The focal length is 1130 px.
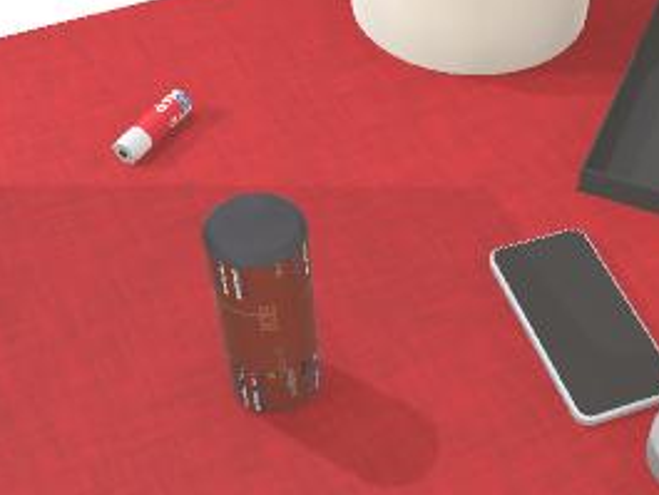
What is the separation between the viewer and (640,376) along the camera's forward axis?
656 millimetres

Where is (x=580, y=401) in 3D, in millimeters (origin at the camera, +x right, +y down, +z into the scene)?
(147, 91, 646)

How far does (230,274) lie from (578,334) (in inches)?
9.10

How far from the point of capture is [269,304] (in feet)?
1.927

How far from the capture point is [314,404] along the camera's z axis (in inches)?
26.21

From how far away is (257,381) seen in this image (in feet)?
2.088

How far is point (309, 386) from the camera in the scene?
25.80 inches

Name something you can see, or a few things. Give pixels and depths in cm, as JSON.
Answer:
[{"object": "battery", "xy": [152, 128], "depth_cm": 81.5}, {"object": "phone", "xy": [583, 327], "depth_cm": 68.4}]

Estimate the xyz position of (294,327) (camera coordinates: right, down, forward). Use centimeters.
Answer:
(-1.8, 4.3, 60.9)

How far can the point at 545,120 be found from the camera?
829mm

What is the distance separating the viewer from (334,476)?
0.631 meters

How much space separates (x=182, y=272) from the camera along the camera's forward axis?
29.21 inches

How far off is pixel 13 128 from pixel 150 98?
0.097m
